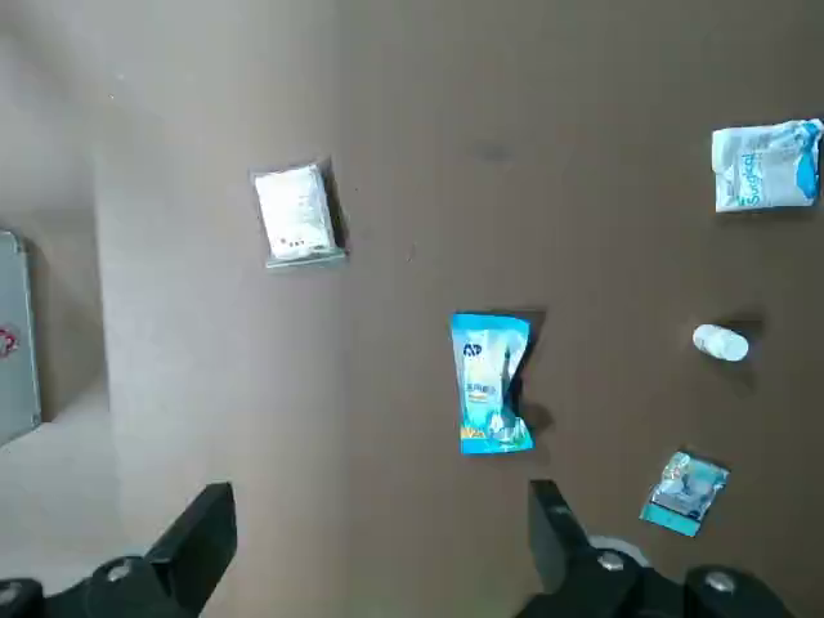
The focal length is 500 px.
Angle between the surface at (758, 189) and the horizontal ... 7 degrees
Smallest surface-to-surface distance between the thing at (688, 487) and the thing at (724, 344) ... 131 mm
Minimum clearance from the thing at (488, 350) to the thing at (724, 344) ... 195 mm
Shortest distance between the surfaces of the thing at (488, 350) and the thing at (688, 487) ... 172 mm
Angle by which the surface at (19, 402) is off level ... 88 degrees
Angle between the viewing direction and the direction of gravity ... 9 degrees
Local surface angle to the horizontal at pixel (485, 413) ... 25 degrees
